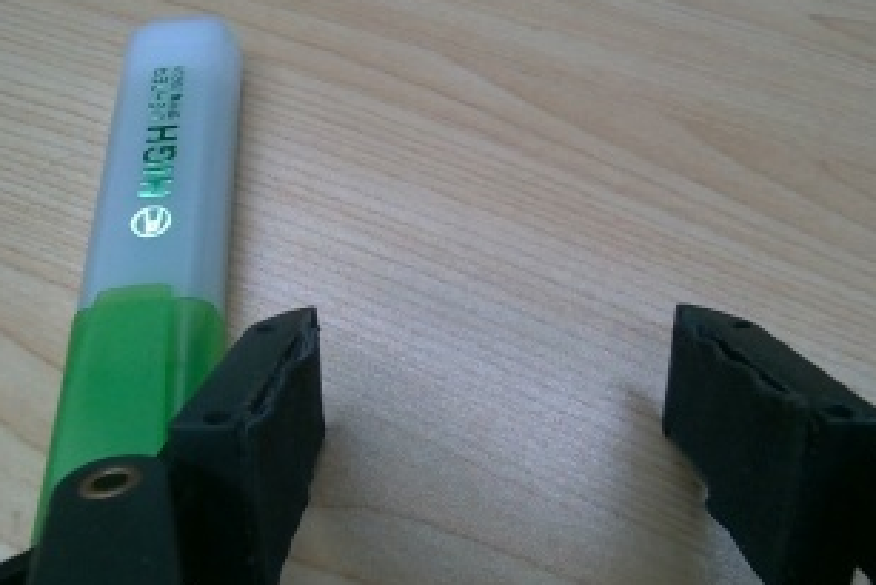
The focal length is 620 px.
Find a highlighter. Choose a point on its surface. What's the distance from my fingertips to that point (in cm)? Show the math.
Where the fingertips would meet: pixel (490, 341), depth ≈ 11.2 cm
Highlighter: pixel (146, 341), depth ≈ 10.0 cm
Forward = object depth − fingertip depth = 10.0 − 11.2 = -1.2 cm
Right of the fingertips ≈ -5.6 cm
Down from the fingertips ≈ -0.1 cm
Total distance = √(forward² + right² + down²) = √((-1.2)² + (-5.6)² + (-0.1)²) = 5.7 cm
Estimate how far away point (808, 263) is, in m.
0.125
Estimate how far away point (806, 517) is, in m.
0.064
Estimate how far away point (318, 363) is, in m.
0.087
